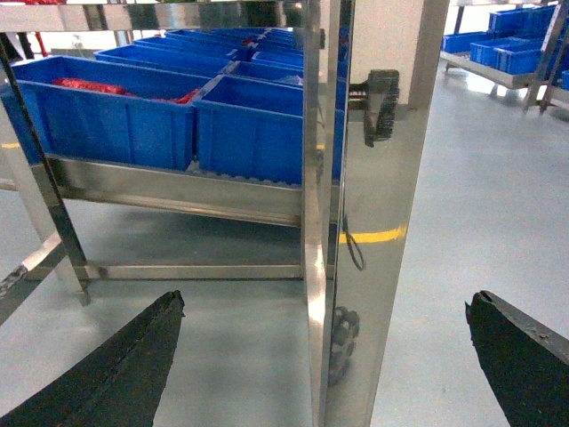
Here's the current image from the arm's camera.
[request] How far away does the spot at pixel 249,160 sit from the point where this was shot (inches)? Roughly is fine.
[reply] 34 inches.
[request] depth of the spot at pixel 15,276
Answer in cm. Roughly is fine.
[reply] 69 centimetres.
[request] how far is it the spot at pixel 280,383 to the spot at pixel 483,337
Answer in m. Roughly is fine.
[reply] 0.70 metres.
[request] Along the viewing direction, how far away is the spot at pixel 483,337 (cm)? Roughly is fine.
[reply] 9 centimetres.
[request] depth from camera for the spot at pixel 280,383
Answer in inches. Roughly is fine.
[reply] 28 inches.
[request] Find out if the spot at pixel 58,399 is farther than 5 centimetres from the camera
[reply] Yes.
